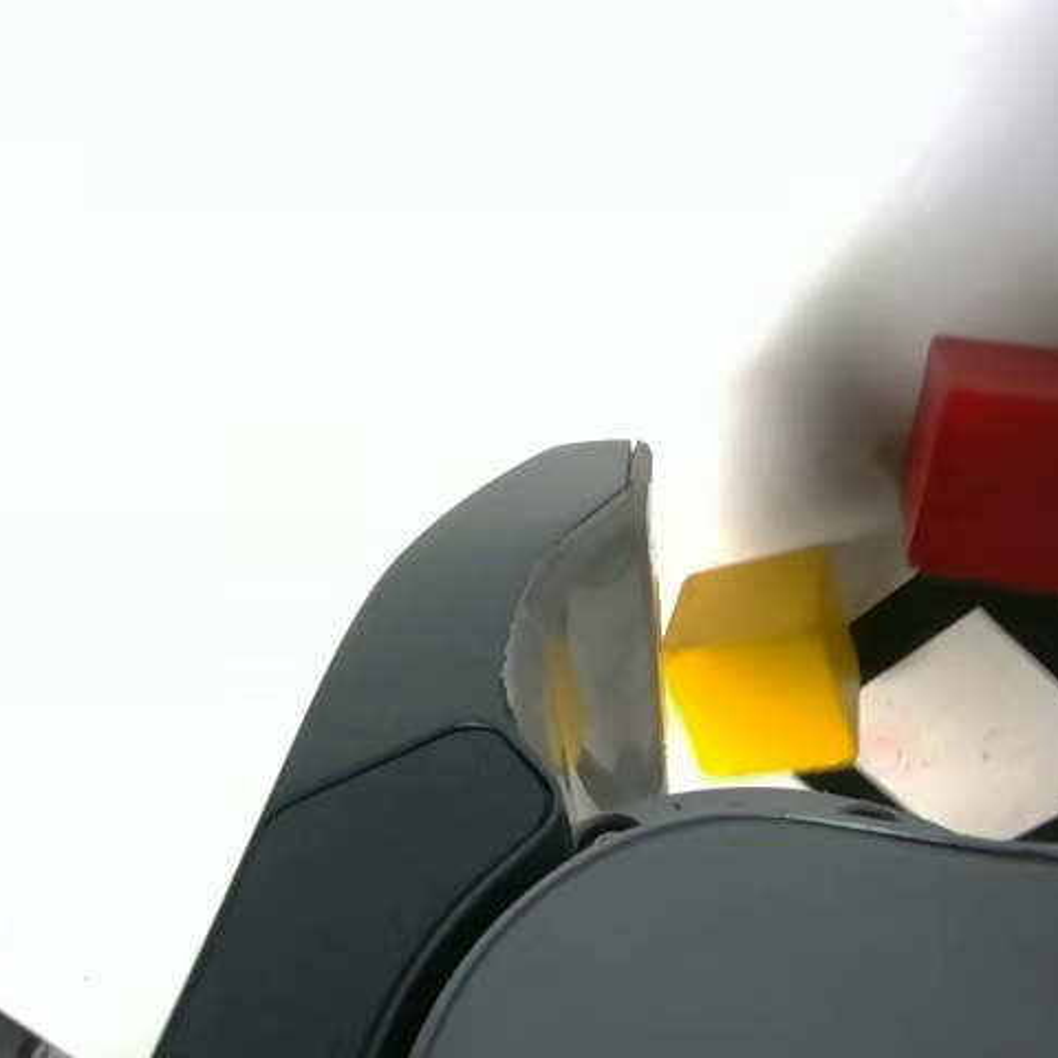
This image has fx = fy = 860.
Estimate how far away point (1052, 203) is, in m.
0.18
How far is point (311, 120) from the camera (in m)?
0.20
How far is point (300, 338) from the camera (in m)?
0.23
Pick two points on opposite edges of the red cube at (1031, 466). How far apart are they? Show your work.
Real size ~ 5.2 cm
Endpoints: (1013, 585), (1049, 349)
Size in pixels = sqrt((1049 - 1013)**2 + (585 - 349)**2) = 239 px
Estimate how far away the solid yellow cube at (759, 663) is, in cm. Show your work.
Real size ~ 5.3 cm
Endpoints: (740, 566), (781, 771)
Size in pixels = sqrt((781 - 740)**2 + (771 - 566)**2) = 209 px
Depth = focal length * real size / size in pixels = 860 * 5.3 / 209 = 21.8 cm
